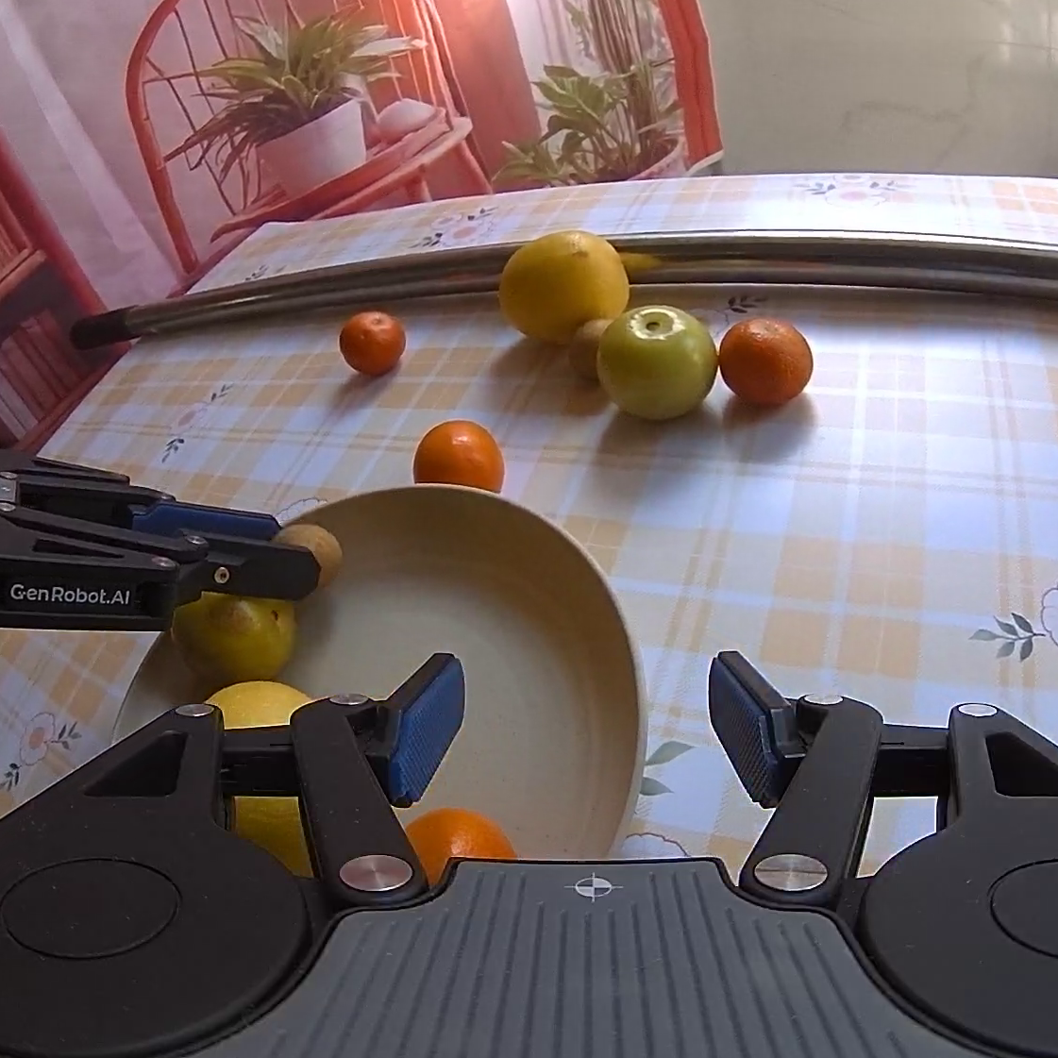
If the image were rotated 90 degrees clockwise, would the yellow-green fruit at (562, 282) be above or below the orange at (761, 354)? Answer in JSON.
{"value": "above"}
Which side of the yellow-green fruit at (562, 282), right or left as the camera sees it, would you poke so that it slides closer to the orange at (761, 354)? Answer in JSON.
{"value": "left"}
